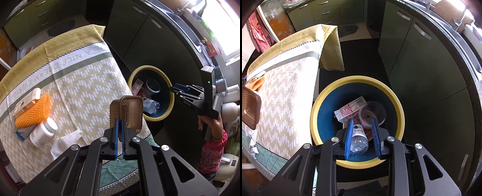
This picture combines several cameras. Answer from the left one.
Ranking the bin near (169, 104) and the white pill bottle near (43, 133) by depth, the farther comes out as the bin.
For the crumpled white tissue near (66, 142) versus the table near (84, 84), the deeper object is the table.
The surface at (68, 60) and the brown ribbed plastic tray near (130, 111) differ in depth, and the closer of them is the brown ribbed plastic tray near (130, 111).
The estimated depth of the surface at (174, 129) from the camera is 93.0 cm.
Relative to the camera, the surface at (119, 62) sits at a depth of 101.0 cm.
